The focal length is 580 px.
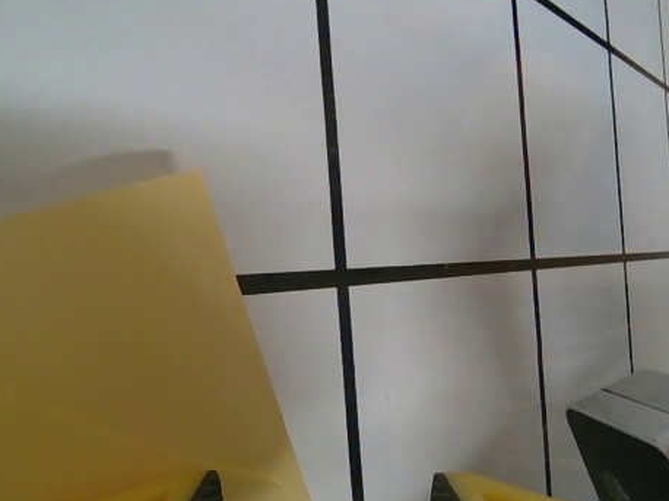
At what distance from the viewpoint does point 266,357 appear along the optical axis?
113mm

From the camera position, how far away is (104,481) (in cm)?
8.3

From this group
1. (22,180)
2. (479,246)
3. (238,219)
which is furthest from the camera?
(479,246)

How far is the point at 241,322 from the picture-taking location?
0.105 meters

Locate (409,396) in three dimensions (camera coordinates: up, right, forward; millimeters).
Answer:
(-37, 19, 145)

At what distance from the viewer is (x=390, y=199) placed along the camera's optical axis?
14.7cm

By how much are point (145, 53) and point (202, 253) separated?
3.6cm

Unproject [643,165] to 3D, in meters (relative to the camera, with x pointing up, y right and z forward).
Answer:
(0.045, 0.163, 0.312)

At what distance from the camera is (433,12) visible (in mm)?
169

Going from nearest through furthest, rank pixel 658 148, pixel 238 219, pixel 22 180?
pixel 22 180 → pixel 238 219 → pixel 658 148

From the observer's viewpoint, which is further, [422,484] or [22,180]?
[422,484]

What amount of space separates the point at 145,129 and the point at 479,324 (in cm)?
11.5

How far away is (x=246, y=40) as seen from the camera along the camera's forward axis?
0.116m

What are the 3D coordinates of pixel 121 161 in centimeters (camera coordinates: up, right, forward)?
(1.5, -3.5, 9.5)

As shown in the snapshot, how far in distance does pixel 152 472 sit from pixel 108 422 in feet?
0.037

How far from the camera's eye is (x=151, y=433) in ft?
0.293

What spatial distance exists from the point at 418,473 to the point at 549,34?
6.93 inches

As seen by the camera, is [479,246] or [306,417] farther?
[479,246]

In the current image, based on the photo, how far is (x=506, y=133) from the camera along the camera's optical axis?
0.196 meters

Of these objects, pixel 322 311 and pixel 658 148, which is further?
pixel 658 148

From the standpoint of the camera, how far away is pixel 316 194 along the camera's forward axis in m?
0.127

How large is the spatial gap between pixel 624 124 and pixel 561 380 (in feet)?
0.482

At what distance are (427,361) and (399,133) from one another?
60mm
